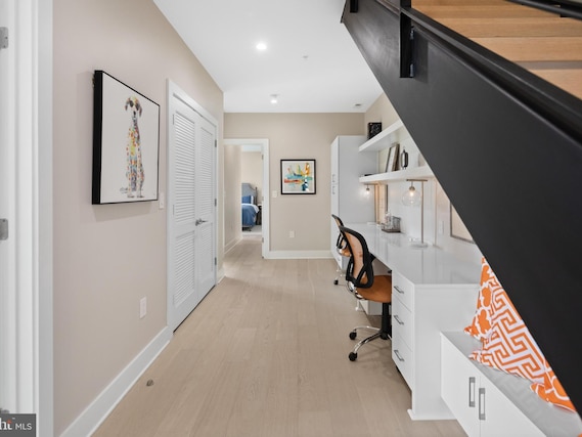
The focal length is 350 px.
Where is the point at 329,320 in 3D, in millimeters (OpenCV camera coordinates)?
(359, 945, 3229)

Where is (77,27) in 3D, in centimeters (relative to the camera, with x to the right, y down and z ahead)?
(-102, -91, 168)

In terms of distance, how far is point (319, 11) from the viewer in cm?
276

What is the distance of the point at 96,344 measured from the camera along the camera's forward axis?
185 centimetres

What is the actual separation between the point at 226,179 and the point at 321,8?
4.78 m

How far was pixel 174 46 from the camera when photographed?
3020 millimetres

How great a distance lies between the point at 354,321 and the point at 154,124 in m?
2.35

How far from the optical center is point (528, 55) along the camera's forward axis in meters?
1.20

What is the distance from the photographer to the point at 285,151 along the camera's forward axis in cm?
624

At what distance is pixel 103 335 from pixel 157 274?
77 centimetres

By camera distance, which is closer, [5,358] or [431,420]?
[5,358]

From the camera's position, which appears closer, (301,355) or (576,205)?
(576,205)

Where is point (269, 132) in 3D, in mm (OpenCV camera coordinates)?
(-383, -1529, 6228)

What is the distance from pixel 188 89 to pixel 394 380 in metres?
3.06

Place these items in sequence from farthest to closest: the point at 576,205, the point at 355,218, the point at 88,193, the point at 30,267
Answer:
the point at 355,218 → the point at 88,193 → the point at 30,267 → the point at 576,205

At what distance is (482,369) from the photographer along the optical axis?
4.70 feet

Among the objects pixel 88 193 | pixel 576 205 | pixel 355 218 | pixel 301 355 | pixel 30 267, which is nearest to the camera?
pixel 576 205

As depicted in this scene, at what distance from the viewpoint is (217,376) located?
89.8 inches

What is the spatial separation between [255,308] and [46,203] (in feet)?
7.97

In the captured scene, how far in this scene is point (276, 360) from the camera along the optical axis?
2.48 metres

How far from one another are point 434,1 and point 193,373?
8.75 ft

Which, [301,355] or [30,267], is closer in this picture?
[30,267]

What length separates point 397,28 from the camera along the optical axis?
1.45m
